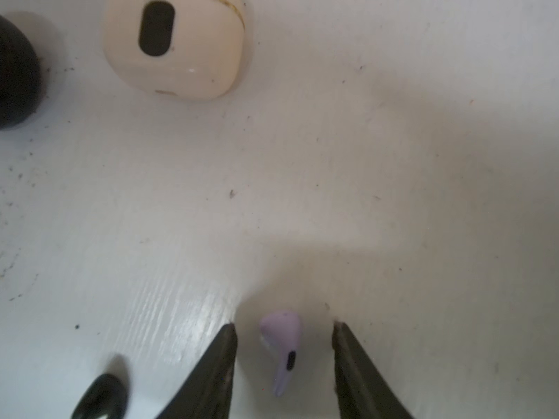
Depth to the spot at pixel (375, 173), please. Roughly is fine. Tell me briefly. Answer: The spot at pixel (375, 173) sits about 10 cm away.
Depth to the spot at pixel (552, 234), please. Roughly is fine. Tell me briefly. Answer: The spot at pixel (552, 234) sits about 10 cm away.
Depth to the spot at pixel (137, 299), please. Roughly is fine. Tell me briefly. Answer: The spot at pixel (137, 299) sits about 10 cm away.
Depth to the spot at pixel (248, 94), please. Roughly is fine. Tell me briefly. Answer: The spot at pixel (248, 94) sits about 10 cm away.
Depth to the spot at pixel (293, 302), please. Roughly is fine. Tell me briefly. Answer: The spot at pixel (293, 302) sits about 10 cm away.
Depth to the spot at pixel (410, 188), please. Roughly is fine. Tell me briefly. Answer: The spot at pixel (410, 188) sits about 10 cm away.
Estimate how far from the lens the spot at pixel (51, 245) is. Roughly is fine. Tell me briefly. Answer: I'd say 10 cm.
